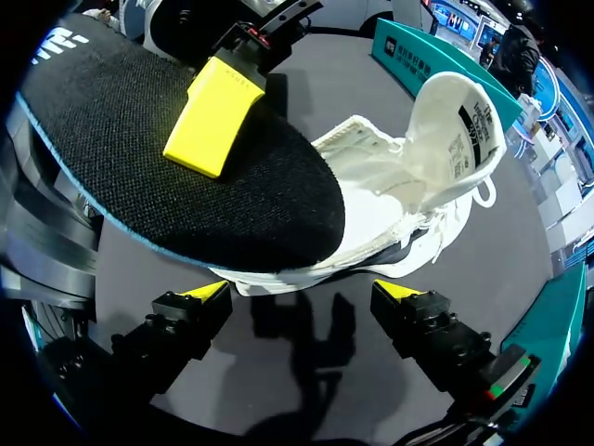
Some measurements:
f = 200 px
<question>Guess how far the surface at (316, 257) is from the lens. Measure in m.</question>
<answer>0.090 meters</answer>
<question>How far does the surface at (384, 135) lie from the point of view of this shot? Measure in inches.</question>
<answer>4.4 inches</answer>
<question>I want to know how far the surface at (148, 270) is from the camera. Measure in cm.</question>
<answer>17.9 centimeters</answer>
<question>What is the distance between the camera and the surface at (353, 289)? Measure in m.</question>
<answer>0.179 meters</answer>
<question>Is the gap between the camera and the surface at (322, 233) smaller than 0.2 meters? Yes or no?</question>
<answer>yes</answer>
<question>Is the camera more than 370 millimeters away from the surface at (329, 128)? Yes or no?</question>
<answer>no</answer>
